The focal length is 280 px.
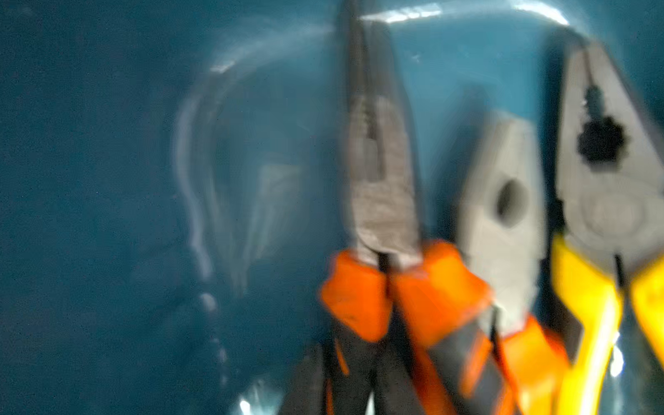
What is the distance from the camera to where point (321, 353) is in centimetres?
8.5

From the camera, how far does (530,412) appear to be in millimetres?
72

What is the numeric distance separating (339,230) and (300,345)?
0.039 metres

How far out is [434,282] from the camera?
6.7 cm

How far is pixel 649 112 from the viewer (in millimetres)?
74

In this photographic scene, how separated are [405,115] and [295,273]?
2.26 inches

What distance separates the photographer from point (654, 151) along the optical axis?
66mm

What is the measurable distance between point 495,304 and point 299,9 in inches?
3.65

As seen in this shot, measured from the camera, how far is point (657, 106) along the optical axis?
0.235 ft

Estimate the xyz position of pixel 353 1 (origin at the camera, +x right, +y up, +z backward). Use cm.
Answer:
(0.6, 5.4, -7.6)

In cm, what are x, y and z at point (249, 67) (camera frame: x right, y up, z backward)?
(-2.4, 3.8, -8.2)

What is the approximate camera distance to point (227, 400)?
0.098 metres

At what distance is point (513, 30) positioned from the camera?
79 millimetres

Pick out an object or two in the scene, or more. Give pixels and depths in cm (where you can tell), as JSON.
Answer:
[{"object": "yellow-handled combination pliers", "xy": [612, 177], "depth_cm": 7.1}, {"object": "long-nosed orange-handled pliers", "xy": [378, 177]}, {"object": "blunt grey-headed orange-handled pliers", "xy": [499, 211], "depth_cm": 7.6}]

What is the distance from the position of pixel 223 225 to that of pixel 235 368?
46 millimetres
